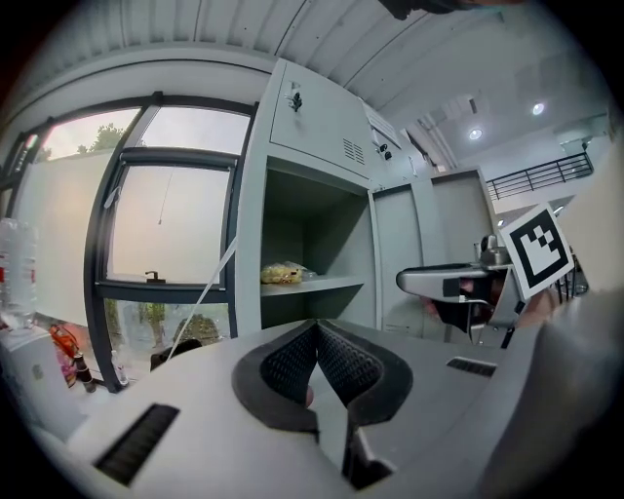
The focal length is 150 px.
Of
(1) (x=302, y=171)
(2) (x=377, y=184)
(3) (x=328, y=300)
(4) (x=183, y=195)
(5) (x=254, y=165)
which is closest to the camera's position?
(5) (x=254, y=165)

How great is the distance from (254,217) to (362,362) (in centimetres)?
19.4

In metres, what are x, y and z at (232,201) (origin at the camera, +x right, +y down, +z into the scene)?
(-0.483, -0.285, 0.794)

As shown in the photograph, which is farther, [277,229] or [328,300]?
[277,229]

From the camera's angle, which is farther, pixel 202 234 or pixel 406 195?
pixel 202 234

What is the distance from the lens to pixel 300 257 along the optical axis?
0.659m

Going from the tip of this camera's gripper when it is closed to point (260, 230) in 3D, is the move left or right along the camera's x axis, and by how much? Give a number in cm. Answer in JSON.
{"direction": "left", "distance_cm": 7.9}

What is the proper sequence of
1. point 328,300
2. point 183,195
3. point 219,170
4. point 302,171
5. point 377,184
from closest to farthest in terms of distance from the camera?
point 302,171, point 377,184, point 328,300, point 183,195, point 219,170

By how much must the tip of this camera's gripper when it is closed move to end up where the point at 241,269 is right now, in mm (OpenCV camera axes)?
(-99, -27, 64)

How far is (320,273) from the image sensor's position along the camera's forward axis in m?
0.536

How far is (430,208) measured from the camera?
9.46 inches

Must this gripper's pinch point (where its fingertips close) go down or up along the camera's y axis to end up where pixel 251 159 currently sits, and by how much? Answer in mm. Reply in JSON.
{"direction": "up", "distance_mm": 191}

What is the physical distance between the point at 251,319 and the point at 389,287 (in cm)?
27.5

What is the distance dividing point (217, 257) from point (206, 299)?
23.9cm

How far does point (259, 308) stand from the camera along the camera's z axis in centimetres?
17.8

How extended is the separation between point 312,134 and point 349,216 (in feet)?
0.772

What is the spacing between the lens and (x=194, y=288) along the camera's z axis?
2.106 feet

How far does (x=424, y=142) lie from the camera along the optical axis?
3.455m

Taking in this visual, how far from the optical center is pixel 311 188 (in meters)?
0.350

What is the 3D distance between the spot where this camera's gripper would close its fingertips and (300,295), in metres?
0.553

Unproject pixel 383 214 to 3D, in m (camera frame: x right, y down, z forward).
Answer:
(0.163, -0.078, 0.317)

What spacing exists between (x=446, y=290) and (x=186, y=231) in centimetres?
102.1

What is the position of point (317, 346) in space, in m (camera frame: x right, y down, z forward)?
(0.003, 0.070, 0.094)

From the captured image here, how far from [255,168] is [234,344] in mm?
224

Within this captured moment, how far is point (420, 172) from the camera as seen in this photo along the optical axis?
0.598 meters

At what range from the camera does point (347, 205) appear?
0.421 m

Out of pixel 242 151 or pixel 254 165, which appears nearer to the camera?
pixel 254 165
